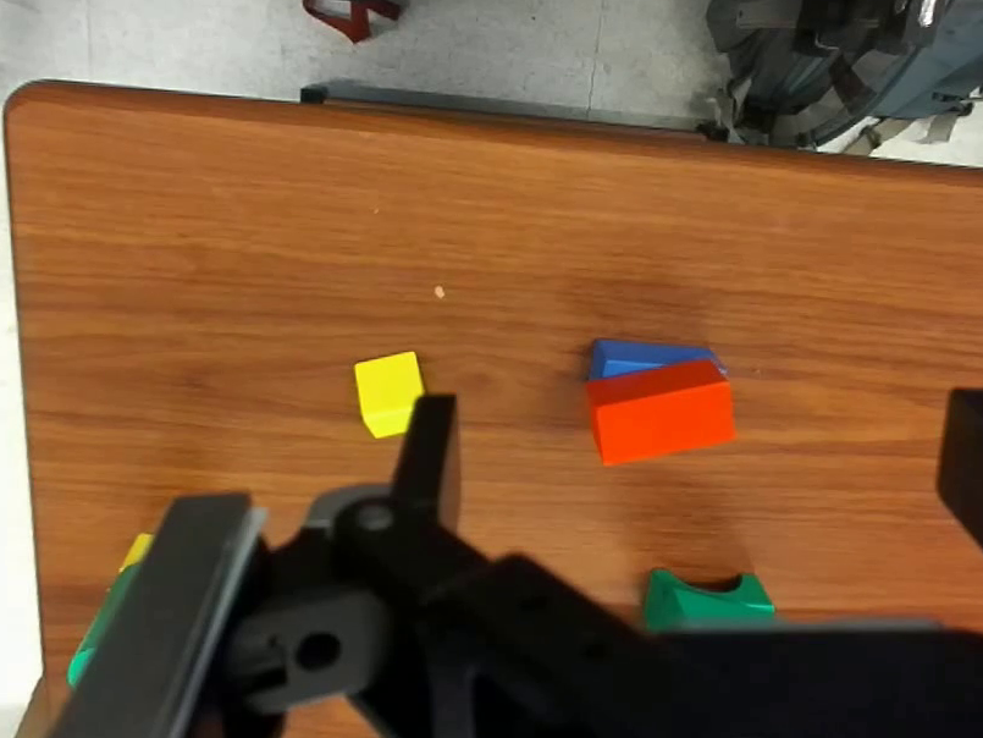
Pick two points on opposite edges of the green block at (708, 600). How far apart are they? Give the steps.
Physical size ~ 6.7 cm
Opposite edges: (645, 600), (769, 600)
Apparent size = 769 - 645 = 124 px
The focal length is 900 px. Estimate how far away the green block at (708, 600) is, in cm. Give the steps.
Depth = focal length * physical size / apparent size = 900 * 6.7 / 124 = 48.6 cm
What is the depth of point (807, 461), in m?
0.48
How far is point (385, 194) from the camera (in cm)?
40.9
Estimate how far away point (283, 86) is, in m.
1.22
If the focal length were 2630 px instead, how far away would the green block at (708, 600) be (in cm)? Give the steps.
Depth = focal length * physical size / apparent size = 2630 * 6.7 / 124 = 142.1 cm
